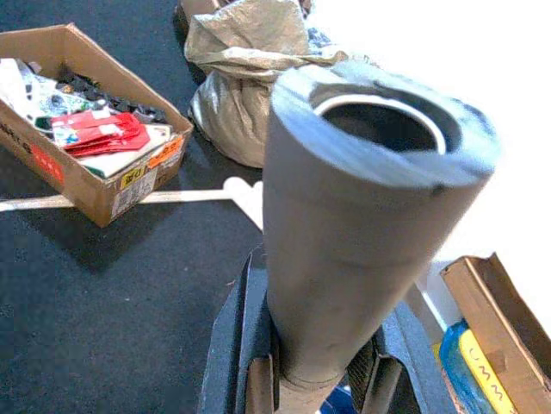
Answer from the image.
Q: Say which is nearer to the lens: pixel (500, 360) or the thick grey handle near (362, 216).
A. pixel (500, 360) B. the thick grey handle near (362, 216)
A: B
